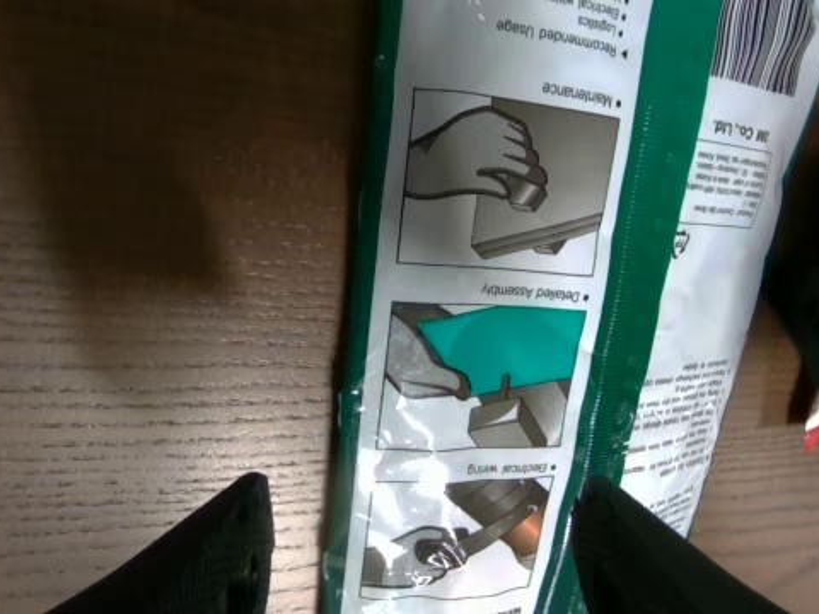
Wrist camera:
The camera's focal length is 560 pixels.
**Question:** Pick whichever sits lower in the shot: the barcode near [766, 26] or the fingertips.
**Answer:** the fingertips

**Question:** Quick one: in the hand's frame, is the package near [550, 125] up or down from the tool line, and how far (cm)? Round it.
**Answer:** up by 5

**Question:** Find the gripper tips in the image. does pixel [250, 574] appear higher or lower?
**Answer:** lower

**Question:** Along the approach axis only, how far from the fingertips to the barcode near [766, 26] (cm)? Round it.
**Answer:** 9

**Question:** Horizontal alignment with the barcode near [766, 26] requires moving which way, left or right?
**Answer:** right

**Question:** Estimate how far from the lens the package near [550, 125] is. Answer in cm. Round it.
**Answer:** 13

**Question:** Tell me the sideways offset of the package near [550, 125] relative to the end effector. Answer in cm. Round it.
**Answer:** right by 3

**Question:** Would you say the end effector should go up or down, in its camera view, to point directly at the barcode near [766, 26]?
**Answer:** up

